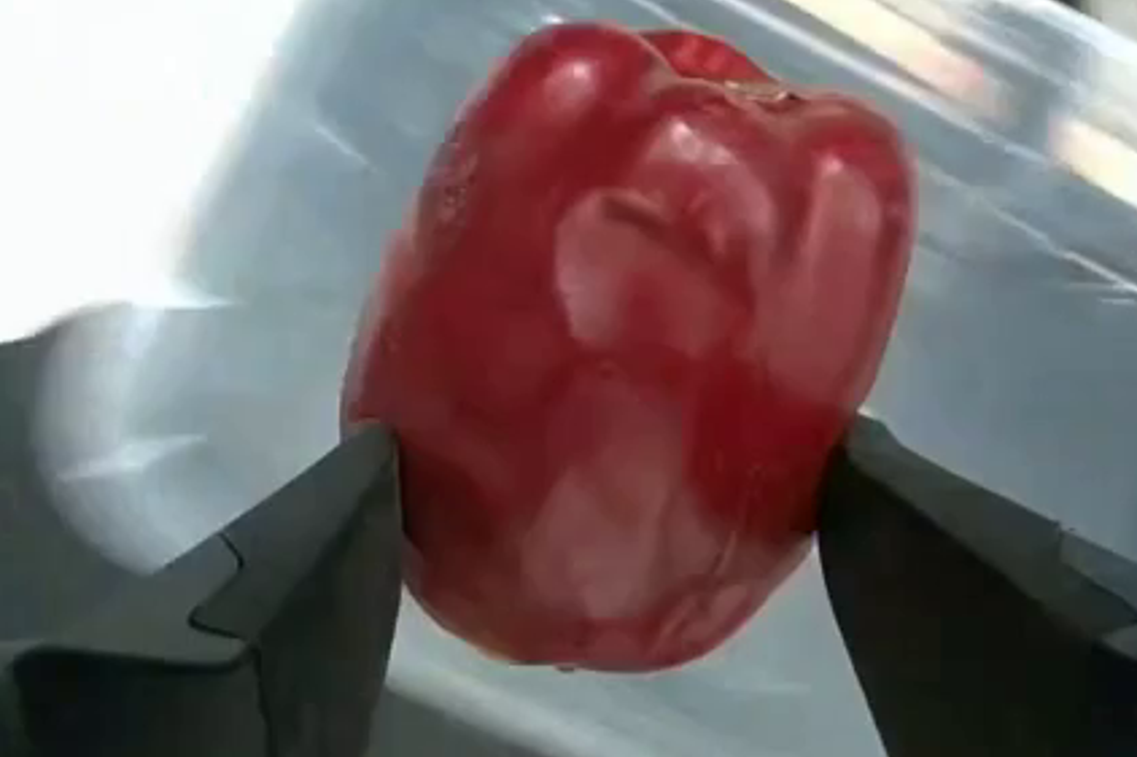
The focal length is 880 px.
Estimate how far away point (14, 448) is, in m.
0.34
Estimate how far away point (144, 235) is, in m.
0.29
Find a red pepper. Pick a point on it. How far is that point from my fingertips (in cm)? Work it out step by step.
Where the fingertips would meet: pixel (633, 474), depth: about 10.9 cm
Red pepper: pixel (631, 340), depth: about 9.0 cm
Forward = object depth - fingertip depth = 9.0 - 10.9 = -1.9 cm
Right of the fingertips: about -0.2 cm
Down from the fingertips: about -1.7 cm
Distance = sqrt(forward^2 + right^2 + down^2) = sqrt((-1.9)^2 + (-0.2)^2 + (-1.7)^2) = 2.6 cm
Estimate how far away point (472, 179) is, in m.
0.10
